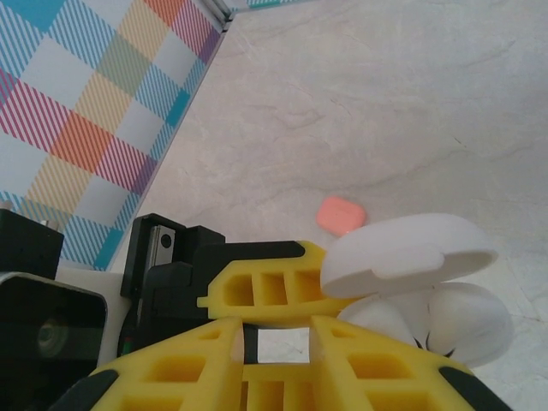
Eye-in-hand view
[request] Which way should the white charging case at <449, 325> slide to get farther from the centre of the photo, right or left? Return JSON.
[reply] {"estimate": "right"}
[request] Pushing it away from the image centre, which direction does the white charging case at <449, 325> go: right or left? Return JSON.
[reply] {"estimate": "right"}
